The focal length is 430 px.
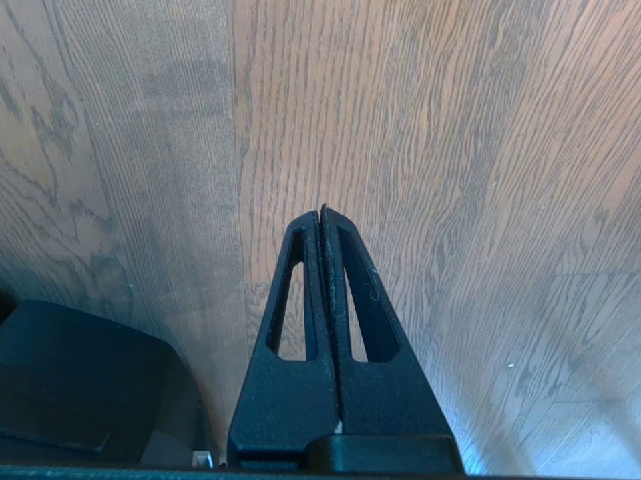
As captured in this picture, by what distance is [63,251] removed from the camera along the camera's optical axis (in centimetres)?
43.0

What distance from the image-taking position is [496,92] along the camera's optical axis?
395 mm

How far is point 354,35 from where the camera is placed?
34.5cm

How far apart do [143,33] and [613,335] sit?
0.725 metres

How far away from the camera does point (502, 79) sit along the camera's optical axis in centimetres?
38.8

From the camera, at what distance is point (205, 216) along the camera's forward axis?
0.426m

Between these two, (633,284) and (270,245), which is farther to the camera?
(633,284)

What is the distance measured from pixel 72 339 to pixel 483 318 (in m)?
0.503

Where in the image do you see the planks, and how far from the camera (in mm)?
[458,166], 437 mm

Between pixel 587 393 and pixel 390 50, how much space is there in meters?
0.688

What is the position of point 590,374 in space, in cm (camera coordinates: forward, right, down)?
(71.6, 43.0, 21.6)

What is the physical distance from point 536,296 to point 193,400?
0.463 m

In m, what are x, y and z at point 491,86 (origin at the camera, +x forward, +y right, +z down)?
(0.391, 0.149, -0.137)

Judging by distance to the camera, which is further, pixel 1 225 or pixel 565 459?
pixel 565 459

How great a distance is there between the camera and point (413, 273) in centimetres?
52.2

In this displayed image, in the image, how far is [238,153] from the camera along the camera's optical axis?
390 mm

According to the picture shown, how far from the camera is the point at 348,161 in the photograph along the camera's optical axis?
0.413 metres
